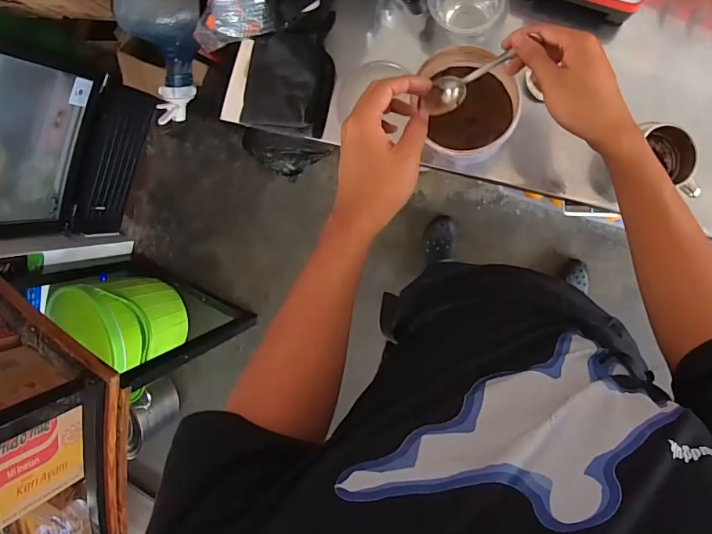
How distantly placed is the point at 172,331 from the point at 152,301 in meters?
0.123

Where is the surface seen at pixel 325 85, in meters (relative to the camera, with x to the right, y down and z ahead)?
(-0.051, -0.250, 0.642)

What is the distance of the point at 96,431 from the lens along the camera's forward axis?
0.847 meters

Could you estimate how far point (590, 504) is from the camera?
19.4 cm

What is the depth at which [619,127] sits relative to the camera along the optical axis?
0.337 meters

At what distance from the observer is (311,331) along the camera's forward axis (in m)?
0.383

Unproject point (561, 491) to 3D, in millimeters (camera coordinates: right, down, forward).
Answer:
(97, 118, 211)

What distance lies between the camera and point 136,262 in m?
1.670

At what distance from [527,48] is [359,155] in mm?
180

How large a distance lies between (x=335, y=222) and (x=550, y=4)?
45.5 centimetres

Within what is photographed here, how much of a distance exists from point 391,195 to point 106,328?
1.103m

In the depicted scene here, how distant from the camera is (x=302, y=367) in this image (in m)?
0.368

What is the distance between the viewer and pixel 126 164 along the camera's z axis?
1.534 m

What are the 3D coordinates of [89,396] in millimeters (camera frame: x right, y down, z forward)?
(-545, 263, 828)

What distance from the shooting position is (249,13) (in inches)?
19.11

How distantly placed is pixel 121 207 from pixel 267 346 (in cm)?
146.6

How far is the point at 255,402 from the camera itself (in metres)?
0.370

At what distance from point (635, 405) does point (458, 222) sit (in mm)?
1146
